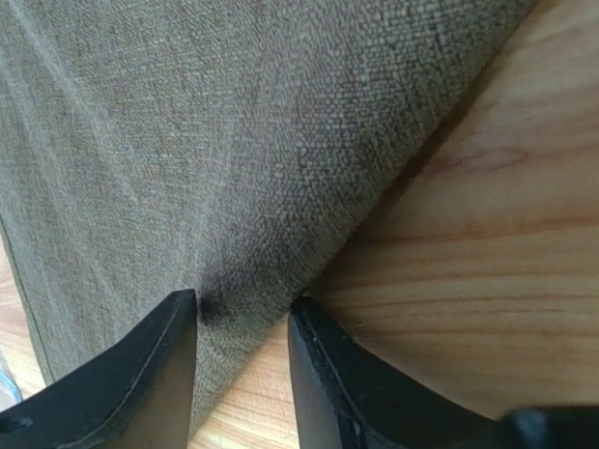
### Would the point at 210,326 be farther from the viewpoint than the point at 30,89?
Nope

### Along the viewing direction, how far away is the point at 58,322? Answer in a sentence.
I'd say 29.7 centimetres.

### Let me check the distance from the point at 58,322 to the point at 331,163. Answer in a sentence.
I'd say 22.5 centimetres.

